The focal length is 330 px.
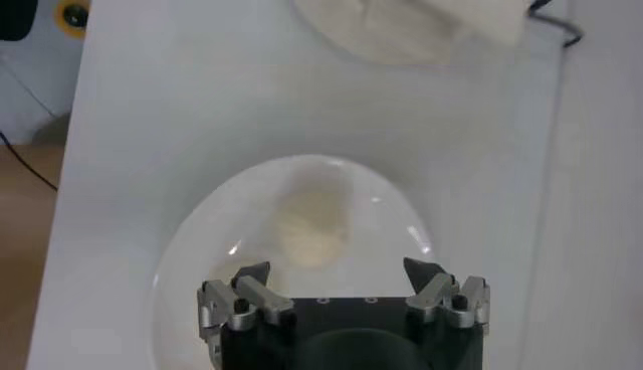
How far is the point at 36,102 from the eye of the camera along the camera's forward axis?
2.363 ft

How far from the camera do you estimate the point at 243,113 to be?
0.343 m

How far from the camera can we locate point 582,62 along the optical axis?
50.2cm

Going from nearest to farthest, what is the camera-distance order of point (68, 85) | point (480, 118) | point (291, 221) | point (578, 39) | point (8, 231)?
point (291, 221) < point (480, 118) < point (578, 39) < point (68, 85) < point (8, 231)

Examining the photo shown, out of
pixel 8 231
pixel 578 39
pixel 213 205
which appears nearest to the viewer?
pixel 213 205

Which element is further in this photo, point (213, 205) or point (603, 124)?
point (603, 124)

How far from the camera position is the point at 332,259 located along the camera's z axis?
0.371 m

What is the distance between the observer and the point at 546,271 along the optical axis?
0.490m

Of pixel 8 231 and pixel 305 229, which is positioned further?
pixel 8 231

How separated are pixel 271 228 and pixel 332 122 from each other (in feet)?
0.446

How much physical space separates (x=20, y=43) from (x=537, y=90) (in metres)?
0.980

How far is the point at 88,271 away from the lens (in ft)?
0.989

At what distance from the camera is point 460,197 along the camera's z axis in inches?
17.12

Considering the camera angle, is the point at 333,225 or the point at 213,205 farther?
the point at 333,225

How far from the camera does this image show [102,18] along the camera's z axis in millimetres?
299

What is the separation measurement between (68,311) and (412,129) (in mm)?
403

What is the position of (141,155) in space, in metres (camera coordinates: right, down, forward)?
(-0.174, -0.034, 0.313)

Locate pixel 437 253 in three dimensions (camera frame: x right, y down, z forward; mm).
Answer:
(146, 81, 425)

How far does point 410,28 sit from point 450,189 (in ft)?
0.704

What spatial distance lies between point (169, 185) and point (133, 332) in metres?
0.144

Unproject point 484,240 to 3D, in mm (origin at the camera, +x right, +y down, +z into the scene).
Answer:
(220, 68, 450)

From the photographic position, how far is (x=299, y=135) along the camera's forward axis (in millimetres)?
363

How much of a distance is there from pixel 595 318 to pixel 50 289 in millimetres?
732
